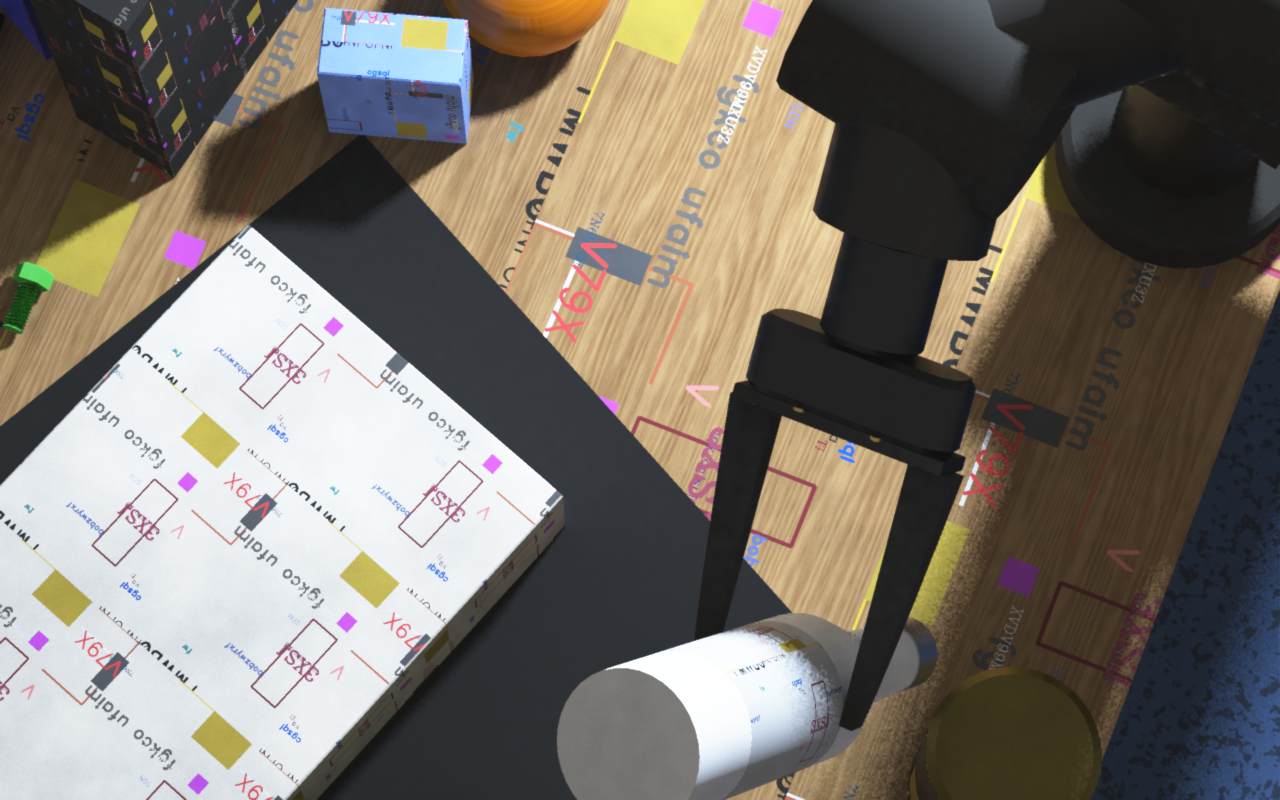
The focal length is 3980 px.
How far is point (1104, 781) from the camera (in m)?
2.382
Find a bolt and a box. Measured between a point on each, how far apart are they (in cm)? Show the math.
Bolt: at (26, 294), depth ≈ 181.1 cm
Box: at (396, 75), depth ≈ 176.5 cm
Offset in the image plane ≈ 19.6 cm
Depth offset = 181.1 - 176.5 = 4.6 cm
Total distance = sqrt(offset in the image plane^2 + depth offset^2) = sqrt(19.6^2 + 4.6^2) = 20.1 cm
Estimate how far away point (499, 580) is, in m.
1.755
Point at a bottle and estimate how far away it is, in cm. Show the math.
Location: (724, 710)
Opposite edges: (725, 632), (771, 780)
Apparent span = sqrt((771 - 725)^2 + (780 - 632)^2) = 155 px
Physical span ≈ 5.8 cm
Depth = focal length * physical span / apparent span = 3980 * 5.8 / 155 = 148.9 cm
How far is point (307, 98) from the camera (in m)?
1.849
